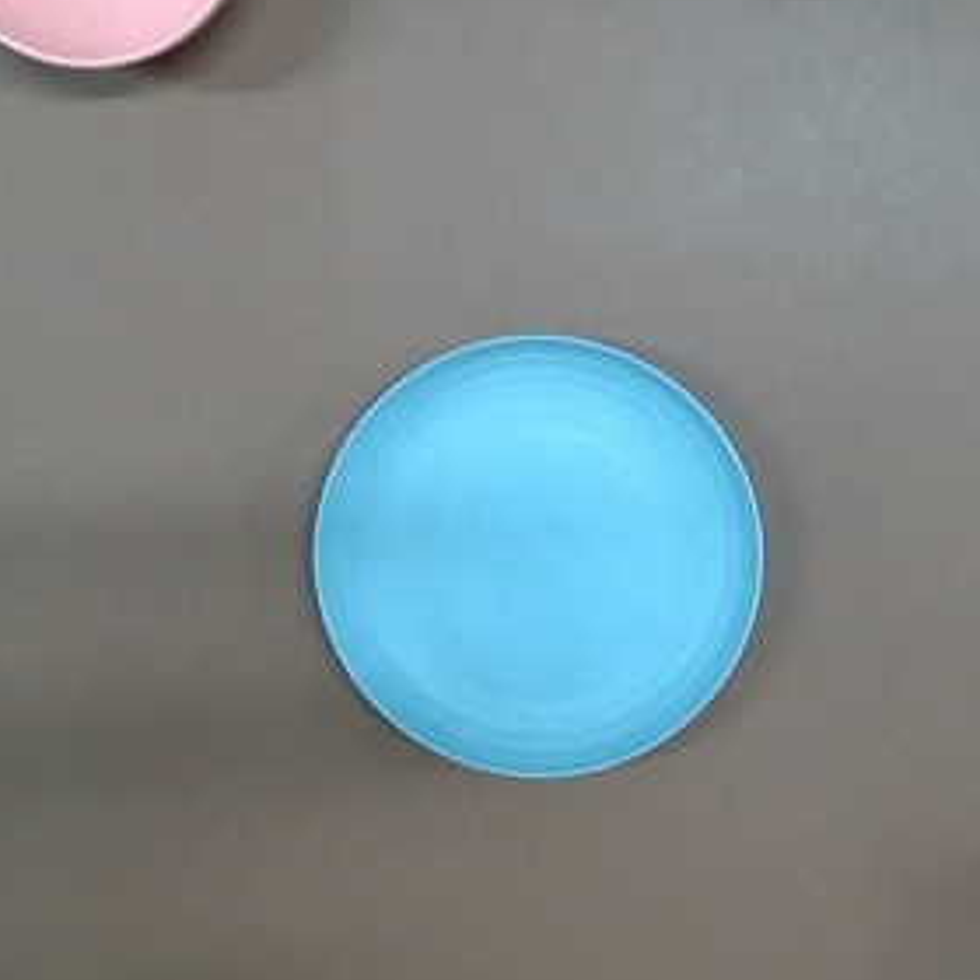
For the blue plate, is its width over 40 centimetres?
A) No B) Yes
A
